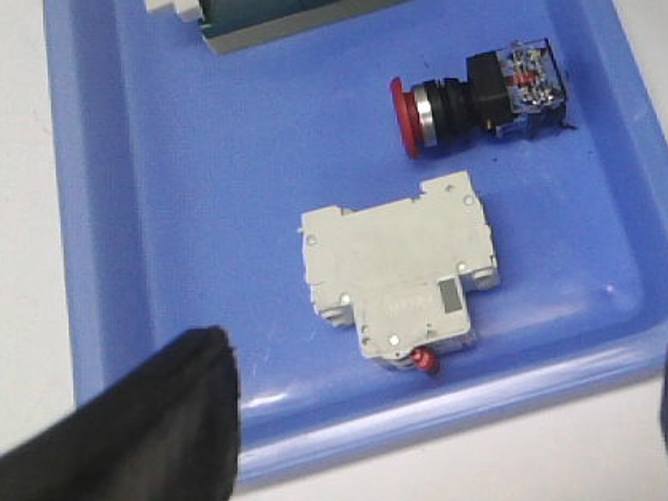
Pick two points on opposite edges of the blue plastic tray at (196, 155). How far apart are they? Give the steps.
True size ≈ 26.8 cm
Opposite edges: (59, 172), (657, 124)
Size in pixels = √((657 - 59)² + (172 - 124)²) = 600 px
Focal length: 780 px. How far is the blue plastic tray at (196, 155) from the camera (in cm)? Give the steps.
Depth = focal length · true size / size in pixels = 780 · 26.8 / 600 = 34.8 cm
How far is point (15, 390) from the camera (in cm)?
35.9
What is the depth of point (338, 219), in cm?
32.5
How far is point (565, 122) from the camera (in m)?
0.37
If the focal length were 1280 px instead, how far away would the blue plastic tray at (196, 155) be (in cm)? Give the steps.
Depth = focal length · true size / size in pixels = 1280 · 26.8 / 600 = 57.2 cm
